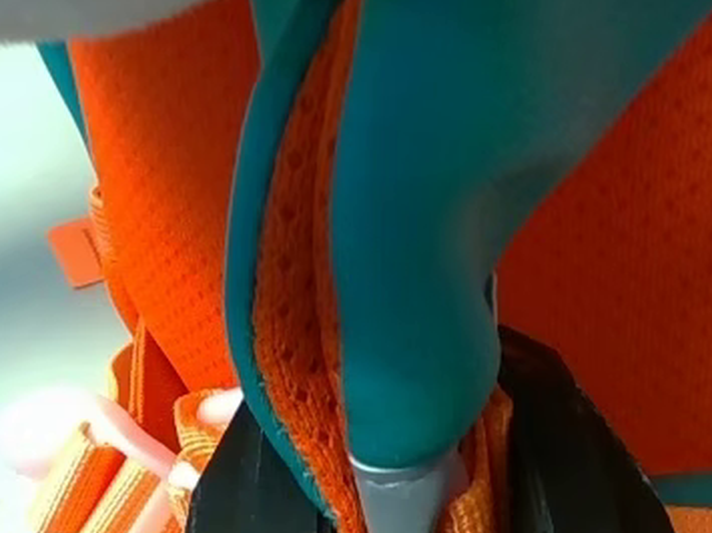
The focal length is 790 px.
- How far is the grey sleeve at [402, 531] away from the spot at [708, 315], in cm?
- Around 6.1 centimeters, point to point.
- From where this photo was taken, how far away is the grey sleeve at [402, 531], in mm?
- Its depth is about 79 millimeters.
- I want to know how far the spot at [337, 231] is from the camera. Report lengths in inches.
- Roughly 2.6 inches.
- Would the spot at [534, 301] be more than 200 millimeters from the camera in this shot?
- no
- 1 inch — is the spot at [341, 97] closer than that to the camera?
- no
